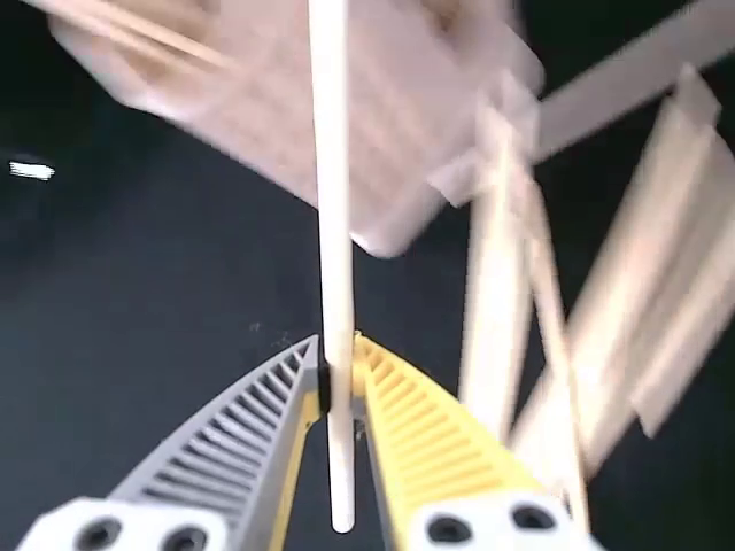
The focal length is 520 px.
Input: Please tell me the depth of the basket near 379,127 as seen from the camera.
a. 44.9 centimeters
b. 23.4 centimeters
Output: b.
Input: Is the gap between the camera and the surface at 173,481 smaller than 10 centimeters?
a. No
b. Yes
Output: b.
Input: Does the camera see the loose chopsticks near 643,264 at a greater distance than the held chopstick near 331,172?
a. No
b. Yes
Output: b.
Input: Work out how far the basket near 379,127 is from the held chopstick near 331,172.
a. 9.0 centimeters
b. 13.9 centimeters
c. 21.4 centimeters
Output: b.
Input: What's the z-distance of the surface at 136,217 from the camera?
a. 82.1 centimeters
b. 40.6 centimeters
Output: b.
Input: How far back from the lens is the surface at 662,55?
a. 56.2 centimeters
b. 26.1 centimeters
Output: b.
